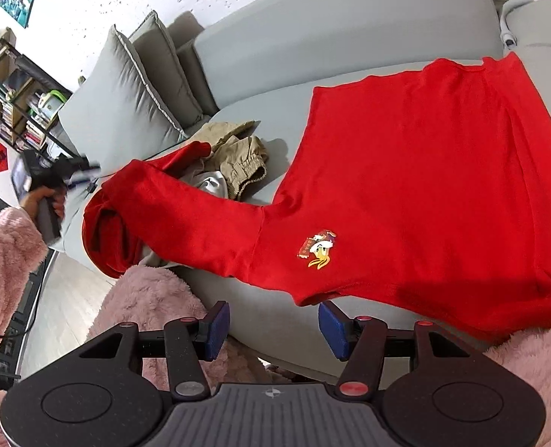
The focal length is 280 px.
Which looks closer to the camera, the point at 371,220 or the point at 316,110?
the point at 371,220

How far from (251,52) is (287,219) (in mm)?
587

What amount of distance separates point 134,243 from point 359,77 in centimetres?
56.9

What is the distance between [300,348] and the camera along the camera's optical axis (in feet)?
0.927

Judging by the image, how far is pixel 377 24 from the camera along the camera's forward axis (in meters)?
0.482

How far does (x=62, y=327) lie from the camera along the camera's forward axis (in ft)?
5.065

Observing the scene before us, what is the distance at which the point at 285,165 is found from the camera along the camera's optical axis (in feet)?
1.602

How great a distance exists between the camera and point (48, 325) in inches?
68.19

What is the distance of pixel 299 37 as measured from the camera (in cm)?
59.8

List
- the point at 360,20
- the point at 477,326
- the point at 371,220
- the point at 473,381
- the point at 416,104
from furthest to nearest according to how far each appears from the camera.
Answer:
the point at 360,20, the point at 416,104, the point at 371,220, the point at 477,326, the point at 473,381

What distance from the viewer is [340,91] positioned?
1.742 ft

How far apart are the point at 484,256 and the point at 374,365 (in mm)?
236

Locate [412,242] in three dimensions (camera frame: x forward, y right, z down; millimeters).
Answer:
(271, 145, 18)

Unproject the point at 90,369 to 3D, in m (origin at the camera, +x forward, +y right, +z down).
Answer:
(0.054, -0.048, 0.037)

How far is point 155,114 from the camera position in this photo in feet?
2.530

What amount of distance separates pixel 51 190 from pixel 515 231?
2.187ft

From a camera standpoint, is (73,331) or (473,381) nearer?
(473,381)

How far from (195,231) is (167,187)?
10.1 centimetres

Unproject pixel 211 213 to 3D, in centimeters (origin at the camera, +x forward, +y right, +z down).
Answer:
(41.0, -9.5, -1.5)

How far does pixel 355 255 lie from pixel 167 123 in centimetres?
75.4

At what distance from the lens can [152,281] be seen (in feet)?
1.178

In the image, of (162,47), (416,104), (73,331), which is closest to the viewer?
(416,104)

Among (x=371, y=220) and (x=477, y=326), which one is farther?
(x=371, y=220)
